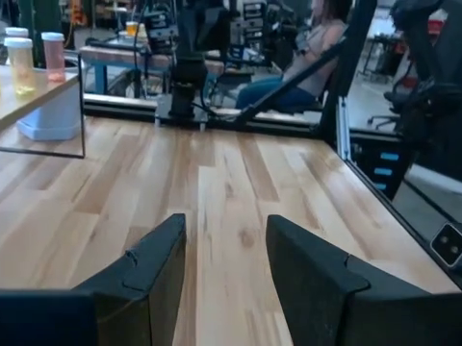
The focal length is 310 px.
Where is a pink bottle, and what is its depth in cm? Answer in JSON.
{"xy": [52, 37], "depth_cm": 40.5}
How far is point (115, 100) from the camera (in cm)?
82.9
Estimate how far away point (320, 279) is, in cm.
7.0
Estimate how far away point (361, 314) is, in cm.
5.6
